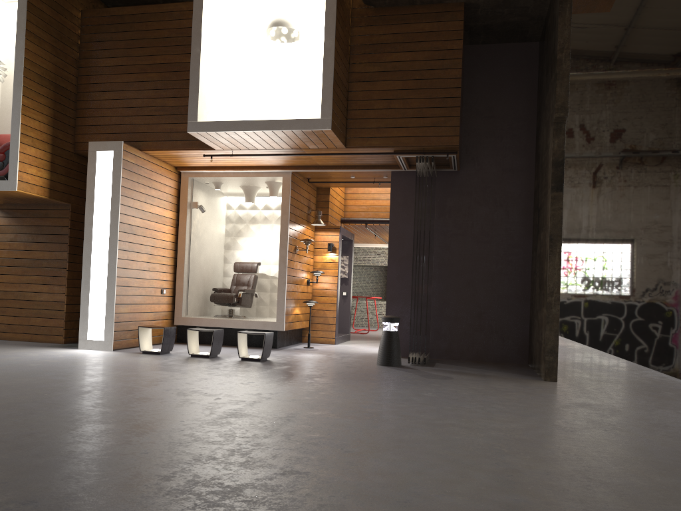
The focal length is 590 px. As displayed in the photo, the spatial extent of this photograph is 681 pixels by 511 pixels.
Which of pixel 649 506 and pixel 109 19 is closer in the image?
pixel 649 506

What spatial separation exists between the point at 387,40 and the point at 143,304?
5475 millimetres

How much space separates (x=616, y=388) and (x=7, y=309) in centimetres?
906

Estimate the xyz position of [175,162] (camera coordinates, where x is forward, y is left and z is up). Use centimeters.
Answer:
(982, 276, 205)

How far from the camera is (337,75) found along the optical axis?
25.6 feet

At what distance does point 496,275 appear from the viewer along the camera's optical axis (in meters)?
9.31

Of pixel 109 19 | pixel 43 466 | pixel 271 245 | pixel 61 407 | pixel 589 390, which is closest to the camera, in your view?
pixel 43 466

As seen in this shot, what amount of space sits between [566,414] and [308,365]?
3643 millimetres

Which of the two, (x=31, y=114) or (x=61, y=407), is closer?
(x=61, y=407)

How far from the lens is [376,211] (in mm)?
12775

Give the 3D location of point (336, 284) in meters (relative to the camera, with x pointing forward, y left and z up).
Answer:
(11.48, 0.08, 0.01)

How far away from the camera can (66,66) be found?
914 cm

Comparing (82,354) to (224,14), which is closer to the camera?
(82,354)

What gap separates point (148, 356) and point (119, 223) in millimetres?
2081

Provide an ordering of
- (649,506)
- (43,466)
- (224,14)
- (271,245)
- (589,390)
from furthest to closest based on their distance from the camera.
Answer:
1. (271,245)
2. (224,14)
3. (589,390)
4. (43,466)
5. (649,506)

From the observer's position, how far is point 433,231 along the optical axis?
9040 mm

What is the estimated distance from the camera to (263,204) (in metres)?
11.8

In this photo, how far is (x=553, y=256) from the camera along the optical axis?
724 cm

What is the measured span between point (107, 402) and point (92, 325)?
4.37 meters

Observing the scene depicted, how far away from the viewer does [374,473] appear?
3.10 m

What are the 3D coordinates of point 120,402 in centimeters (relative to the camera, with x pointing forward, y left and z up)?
(476, 178, -95)

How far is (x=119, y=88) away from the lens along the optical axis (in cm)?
925

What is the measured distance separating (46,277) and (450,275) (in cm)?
647
